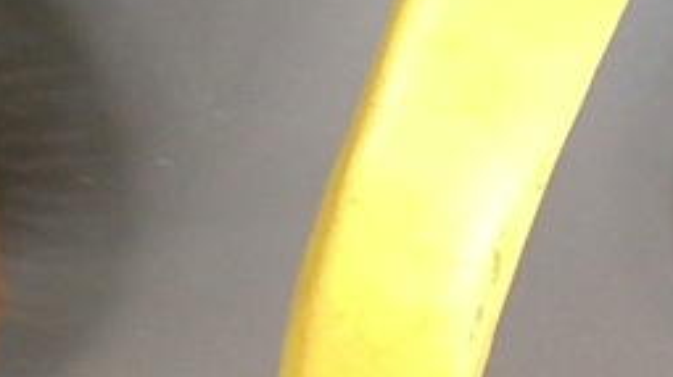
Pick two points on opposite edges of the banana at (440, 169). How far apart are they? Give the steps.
True size: about 3.1 cm
Edge pixels: (348, 136), (536, 205)
Size in pixels = sqrt((536 - 348)^2 + (205 - 136)^2) = 200 px
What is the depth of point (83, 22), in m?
0.369
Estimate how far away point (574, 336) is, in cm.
45.9
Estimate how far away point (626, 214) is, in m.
0.433
